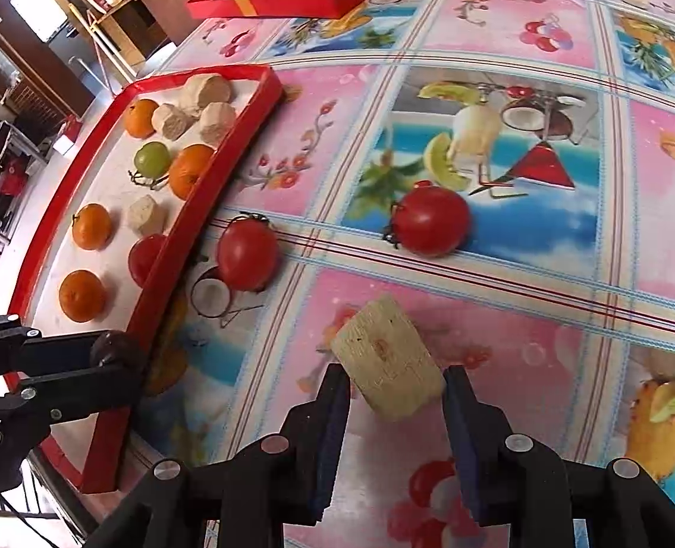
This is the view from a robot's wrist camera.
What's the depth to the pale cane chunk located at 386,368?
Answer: about 10.3cm
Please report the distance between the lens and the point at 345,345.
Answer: about 10.7cm
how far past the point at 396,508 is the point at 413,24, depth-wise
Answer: about 11.5cm
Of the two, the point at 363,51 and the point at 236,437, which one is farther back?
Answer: the point at 363,51
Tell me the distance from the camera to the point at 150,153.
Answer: about 23.4cm
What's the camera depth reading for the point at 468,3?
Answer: about 23.3cm
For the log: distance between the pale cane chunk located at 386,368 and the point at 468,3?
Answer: about 30.2cm
